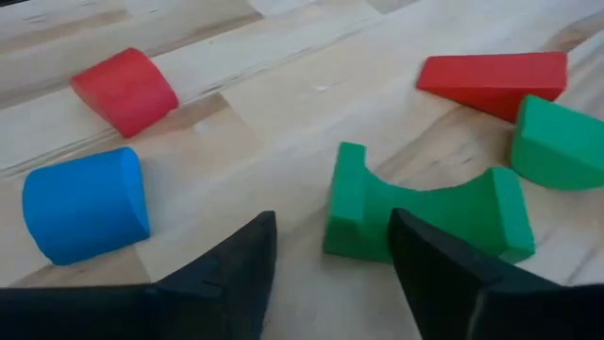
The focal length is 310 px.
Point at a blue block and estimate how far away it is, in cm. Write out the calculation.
Location: (85, 204)
Endpoints: (74, 160), (98, 254)
Size in pixels = √((98 - 74)² + (254 - 160)²) = 97 px
Physical size ≈ 3.5 cm
Distance = focal length × physical size / size in pixels = 310 × 3.5 / 97 = 11.2 cm
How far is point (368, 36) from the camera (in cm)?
19.2
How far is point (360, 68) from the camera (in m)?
0.17
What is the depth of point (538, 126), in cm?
12.9
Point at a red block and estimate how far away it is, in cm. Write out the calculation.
Location: (124, 90)
Endpoints: (105, 60), (146, 127)
Size in pixels = √((146 - 105)² + (127 - 60)²) = 79 px
Physical size ≈ 3.4 cm
Distance = focal length × physical size / size in pixels = 310 × 3.4 / 79 = 13.3 cm
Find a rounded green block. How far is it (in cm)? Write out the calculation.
Location: (562, 142)
Endpoints: (552, 187), (570, 108)
Size in pixels = √((570 - 552)² + (187 - 108)²) = 81 px
Physical size ≈ 3.5 cm
Distance = focal length × physical size / size in pixels = 310 × 3.5 / 81 = 13.4 cm
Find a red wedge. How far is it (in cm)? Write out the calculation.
Location: (495, 80)
Endpoints: (491, 55), (494, 116)
Size in pixels = √((494 - 491)² + (116 - 55)²) = 61 px
Physical size ≈ 3.2 cm
Distance = focal length × physical size / size in pixels = 310 × 3.2 / 61 = 16.3 cm
